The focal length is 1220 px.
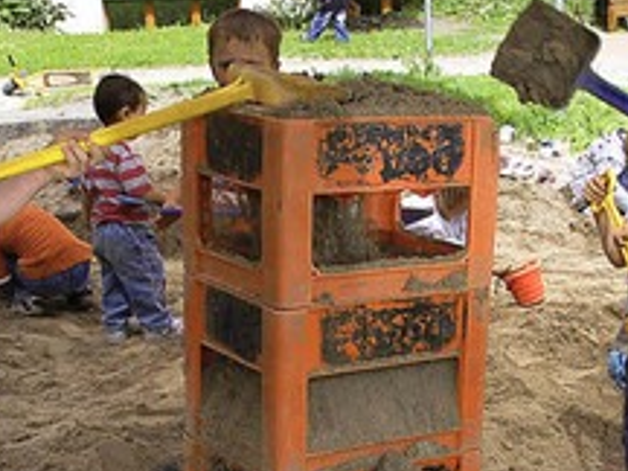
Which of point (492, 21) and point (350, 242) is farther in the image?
point (492, 21)

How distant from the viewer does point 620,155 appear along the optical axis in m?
7.00

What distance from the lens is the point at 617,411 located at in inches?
176

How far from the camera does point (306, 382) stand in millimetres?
2646

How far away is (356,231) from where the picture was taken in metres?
2.80

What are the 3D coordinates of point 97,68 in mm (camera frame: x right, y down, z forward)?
(-2313, -1811, 13647)

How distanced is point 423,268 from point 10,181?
0.88 meters

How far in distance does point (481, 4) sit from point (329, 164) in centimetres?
1684

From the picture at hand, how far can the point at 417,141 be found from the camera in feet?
8.58

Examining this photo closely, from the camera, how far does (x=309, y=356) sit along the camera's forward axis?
8.59ft

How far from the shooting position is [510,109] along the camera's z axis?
31.7 feet

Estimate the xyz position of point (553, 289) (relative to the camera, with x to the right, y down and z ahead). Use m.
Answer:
(1.18, 0.26, 5.90)

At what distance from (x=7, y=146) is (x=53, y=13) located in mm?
9779

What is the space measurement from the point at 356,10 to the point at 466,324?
16899 millimetres

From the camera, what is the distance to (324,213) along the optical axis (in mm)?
2745

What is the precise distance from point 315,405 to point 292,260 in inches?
14.4

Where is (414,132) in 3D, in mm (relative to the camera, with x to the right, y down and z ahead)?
(216, -221, 2611)

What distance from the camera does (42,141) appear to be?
930cm

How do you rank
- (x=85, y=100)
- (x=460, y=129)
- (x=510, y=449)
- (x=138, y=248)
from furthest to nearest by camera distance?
(x=85, y=100) > (x=138, y=248) > (x=510, y=449) > (x=460, y=129)

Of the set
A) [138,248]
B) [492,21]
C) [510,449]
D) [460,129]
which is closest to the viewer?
[460,129]

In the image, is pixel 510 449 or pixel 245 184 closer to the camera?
pixel 245 184

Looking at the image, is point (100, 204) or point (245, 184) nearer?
point (245, 184)

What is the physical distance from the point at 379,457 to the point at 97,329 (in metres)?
3.26
